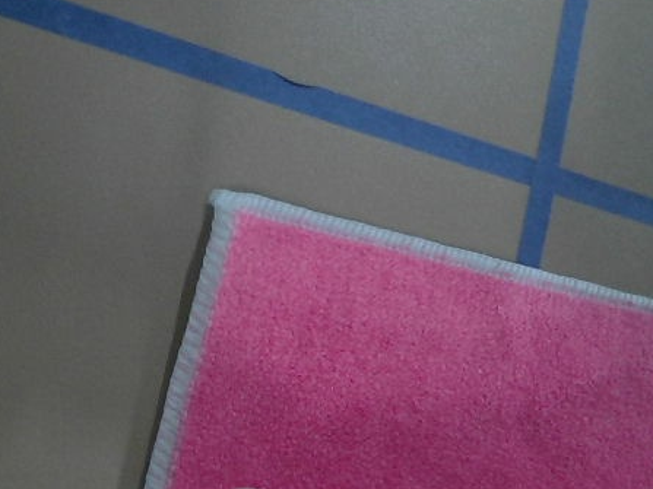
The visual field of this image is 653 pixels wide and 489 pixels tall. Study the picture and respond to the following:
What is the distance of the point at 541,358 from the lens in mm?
241

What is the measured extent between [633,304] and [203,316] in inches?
6.26

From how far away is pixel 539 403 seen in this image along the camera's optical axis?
0.240 meters

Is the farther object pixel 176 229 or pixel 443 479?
pixel 443 479

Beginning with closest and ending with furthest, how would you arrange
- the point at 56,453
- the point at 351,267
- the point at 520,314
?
the point at 56,453 → the point at 351,267 → the point at 520,314

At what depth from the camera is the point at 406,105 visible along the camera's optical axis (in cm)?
23.1

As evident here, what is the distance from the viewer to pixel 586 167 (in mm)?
254

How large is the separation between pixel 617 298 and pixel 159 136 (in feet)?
0.565

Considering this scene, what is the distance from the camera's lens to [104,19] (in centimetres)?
20.0

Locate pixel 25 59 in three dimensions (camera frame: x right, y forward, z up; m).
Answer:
(-0.085, 0.192, 0.053)

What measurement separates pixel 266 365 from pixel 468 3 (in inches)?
5.55

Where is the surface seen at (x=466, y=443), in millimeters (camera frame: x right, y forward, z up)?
(48, 229, -68)

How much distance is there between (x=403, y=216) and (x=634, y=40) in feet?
0.382

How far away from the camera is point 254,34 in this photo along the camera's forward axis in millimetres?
214

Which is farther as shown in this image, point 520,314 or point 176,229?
point 520,314

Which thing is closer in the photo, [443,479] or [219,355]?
[219,355]

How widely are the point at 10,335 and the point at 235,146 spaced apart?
86 millimetres

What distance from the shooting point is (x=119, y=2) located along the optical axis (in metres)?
0.201

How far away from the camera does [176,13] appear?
0.207 m

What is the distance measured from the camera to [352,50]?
0.739ft

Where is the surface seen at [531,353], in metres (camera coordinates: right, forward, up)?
(0.071, 0.239, -0.039)

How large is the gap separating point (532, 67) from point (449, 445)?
135 mm

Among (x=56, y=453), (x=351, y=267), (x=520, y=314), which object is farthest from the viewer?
(x=520, y=314)
